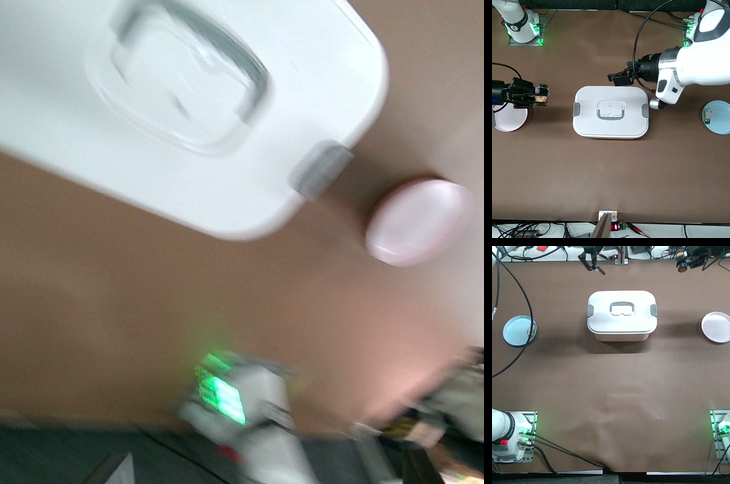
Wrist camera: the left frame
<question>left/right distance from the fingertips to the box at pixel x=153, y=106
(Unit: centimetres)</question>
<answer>Just about 10.5 centimetres to the left.</answer>
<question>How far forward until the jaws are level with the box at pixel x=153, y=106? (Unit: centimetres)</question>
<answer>21.0 centimetres.</answer>
